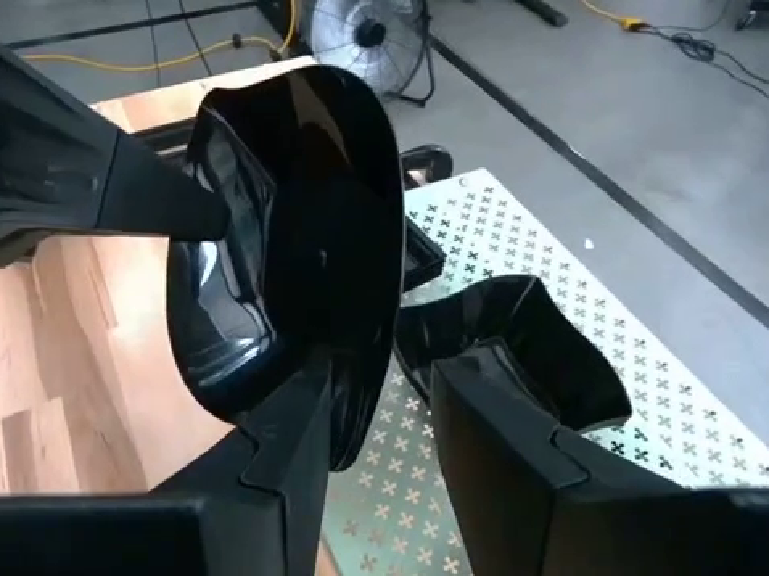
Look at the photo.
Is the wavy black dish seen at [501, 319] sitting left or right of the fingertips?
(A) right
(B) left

(A) right

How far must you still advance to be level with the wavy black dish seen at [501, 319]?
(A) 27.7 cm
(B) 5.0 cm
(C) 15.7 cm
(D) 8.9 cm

(C) 15.7 cm

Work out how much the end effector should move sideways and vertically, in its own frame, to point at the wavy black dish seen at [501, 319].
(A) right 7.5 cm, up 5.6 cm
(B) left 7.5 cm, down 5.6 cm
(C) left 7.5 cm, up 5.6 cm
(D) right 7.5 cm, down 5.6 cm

(D) right 7.5 cm, down 5.6 cm

